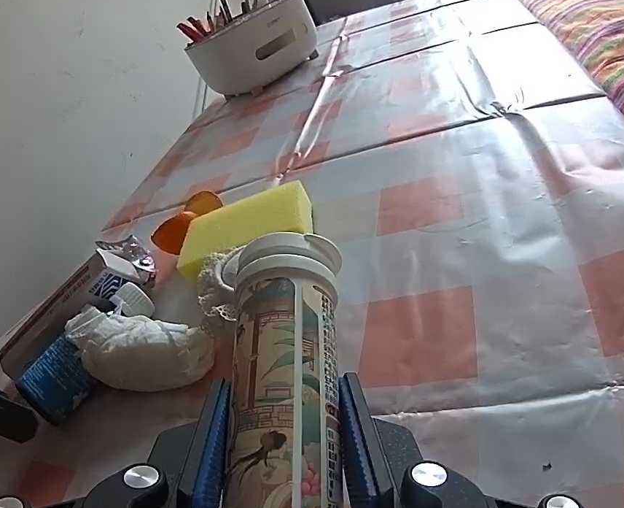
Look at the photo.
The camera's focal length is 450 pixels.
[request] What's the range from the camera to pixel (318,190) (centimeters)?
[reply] 35.4 centimeters
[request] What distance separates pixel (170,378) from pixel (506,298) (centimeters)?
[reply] 18.7 centimeters
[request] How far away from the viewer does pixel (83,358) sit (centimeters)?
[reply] 24.6 centimeters
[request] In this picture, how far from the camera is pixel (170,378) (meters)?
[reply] 0.242 meters
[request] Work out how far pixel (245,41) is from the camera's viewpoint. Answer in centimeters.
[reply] 62.1 centimeters
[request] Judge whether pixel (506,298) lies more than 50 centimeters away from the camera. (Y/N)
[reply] N
